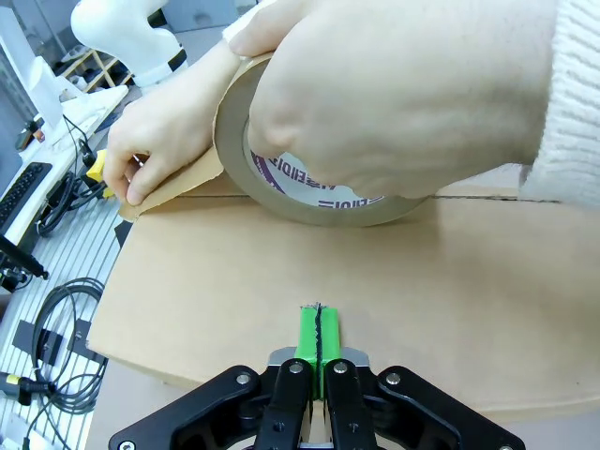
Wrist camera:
the spot at <292, 247> depth value ... 7.9 in
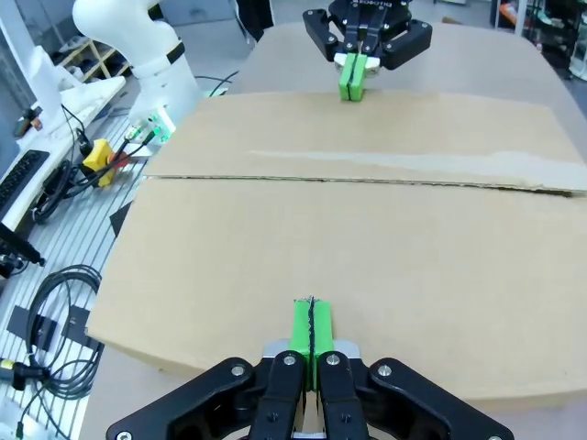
the spot at <543, 78> depth value ... 16.8 in
